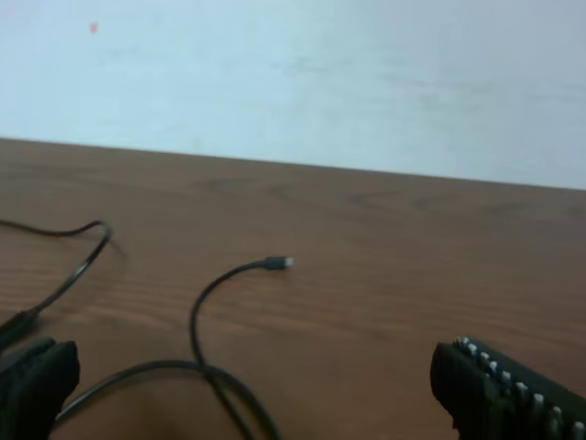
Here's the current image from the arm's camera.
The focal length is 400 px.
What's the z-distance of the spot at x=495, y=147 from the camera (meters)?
~0.642 m.
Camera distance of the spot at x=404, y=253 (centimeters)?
~45.1 cm.
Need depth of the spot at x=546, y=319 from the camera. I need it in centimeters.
~39.2 cm.
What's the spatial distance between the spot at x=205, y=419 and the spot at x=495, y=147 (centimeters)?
~59.0 cm.
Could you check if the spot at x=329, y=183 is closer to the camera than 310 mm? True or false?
False.
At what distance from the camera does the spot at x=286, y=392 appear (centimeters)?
~27.6 cm.
